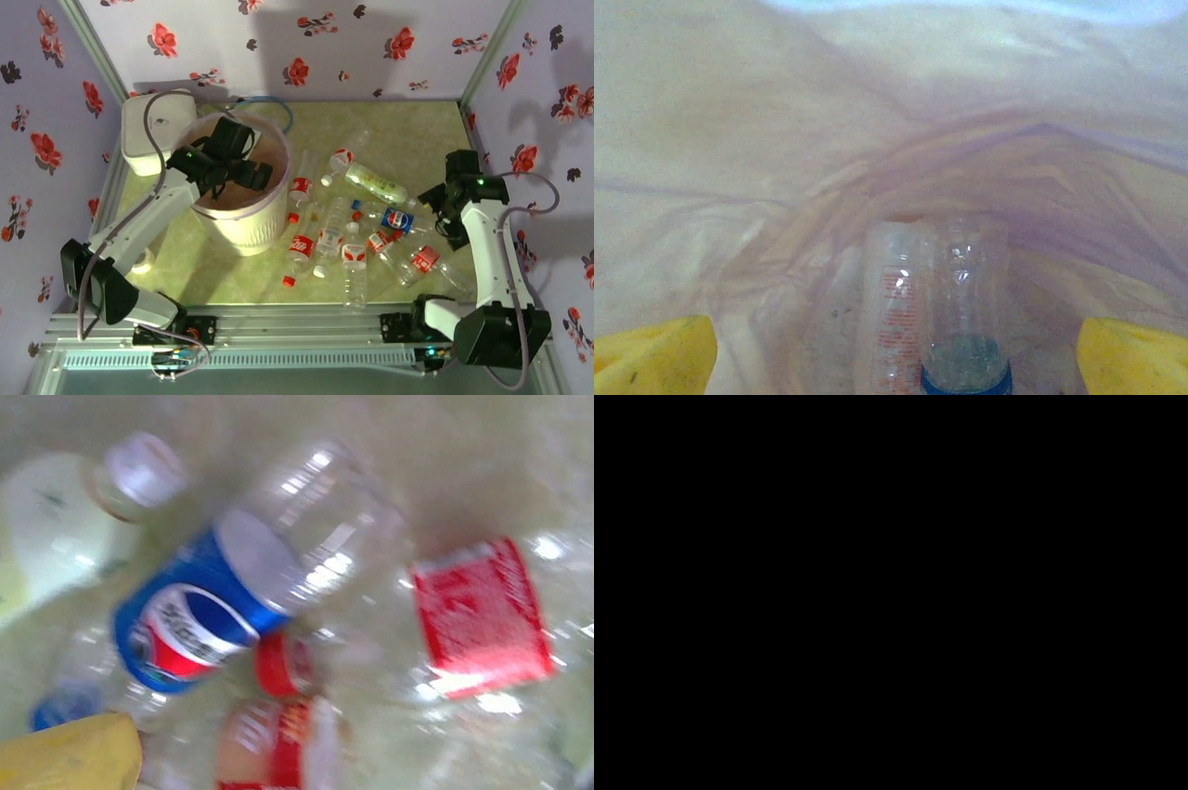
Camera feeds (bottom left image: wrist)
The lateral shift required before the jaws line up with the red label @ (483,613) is 4.6 cm to the right.
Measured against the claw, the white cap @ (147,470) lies left.
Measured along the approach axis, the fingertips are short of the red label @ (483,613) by 8.6 cm.
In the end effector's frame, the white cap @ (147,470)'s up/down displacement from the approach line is 1.6 cm up.
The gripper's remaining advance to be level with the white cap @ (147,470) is 13.1 cm.
